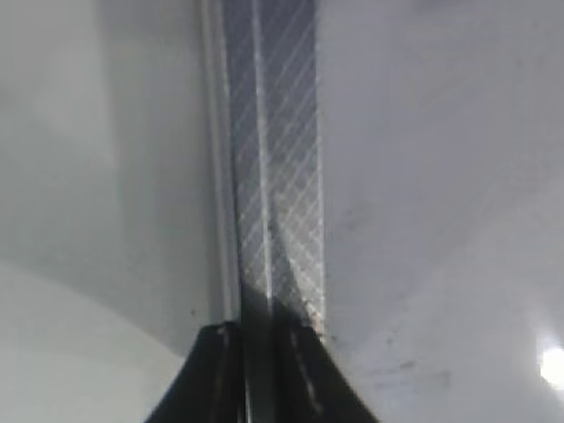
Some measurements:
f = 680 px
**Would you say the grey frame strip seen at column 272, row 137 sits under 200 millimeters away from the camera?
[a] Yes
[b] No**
a

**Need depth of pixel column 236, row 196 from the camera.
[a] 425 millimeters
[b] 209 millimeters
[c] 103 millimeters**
c

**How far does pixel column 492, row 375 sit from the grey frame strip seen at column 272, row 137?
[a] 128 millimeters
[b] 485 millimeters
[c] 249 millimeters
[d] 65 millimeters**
d

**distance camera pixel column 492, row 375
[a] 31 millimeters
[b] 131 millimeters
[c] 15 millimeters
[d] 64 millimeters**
b

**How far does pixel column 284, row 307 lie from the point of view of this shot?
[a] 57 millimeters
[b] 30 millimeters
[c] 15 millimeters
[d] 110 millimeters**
d

